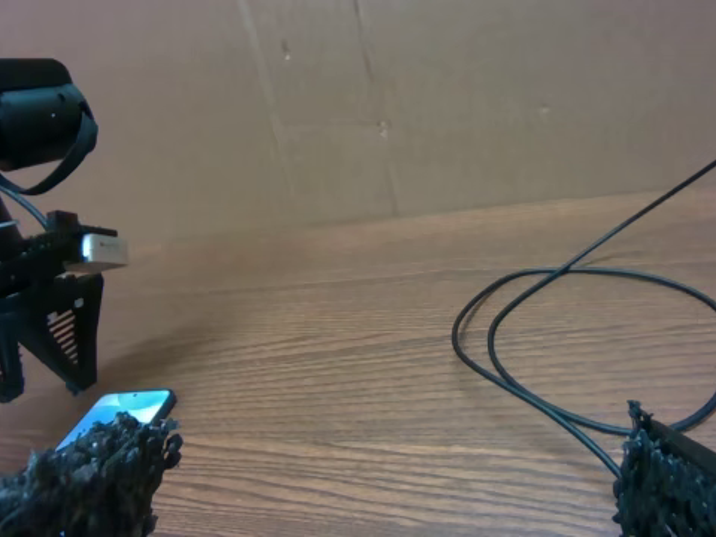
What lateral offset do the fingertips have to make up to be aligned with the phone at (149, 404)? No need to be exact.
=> Left: 201 mm.
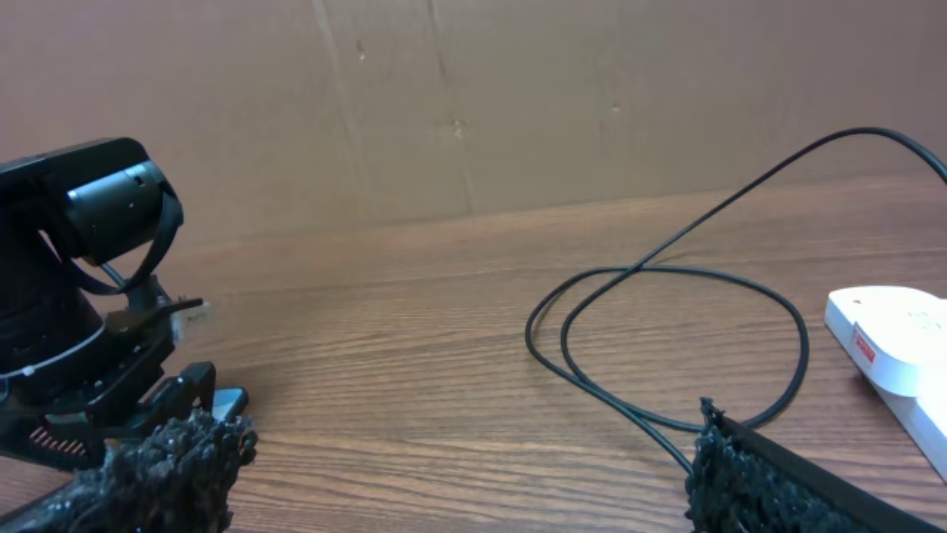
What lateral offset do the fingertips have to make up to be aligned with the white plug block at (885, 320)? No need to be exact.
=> Right: 245 mm.
